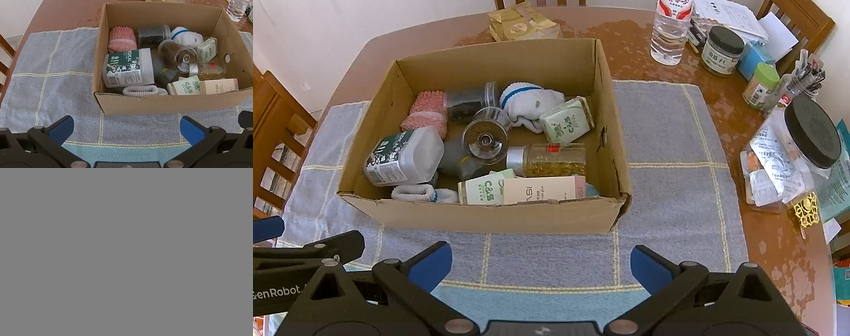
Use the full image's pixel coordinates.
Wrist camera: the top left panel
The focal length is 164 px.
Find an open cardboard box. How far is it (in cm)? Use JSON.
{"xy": [173, 103], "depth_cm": 24.1}
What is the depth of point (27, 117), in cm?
30.5
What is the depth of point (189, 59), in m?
0.286
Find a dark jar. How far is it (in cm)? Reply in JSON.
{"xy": [152, 37], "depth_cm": 34.9}
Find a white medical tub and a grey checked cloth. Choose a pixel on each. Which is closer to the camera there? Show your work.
White medical tub: at (127, 68), depth ≈ 25.5 cm
Grey checked cloth: at (52, 73), depth ≈ 36.0 cm
Compare the depths: 25.5 < 36.0
Closer: white medical tub
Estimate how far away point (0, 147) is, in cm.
6.7
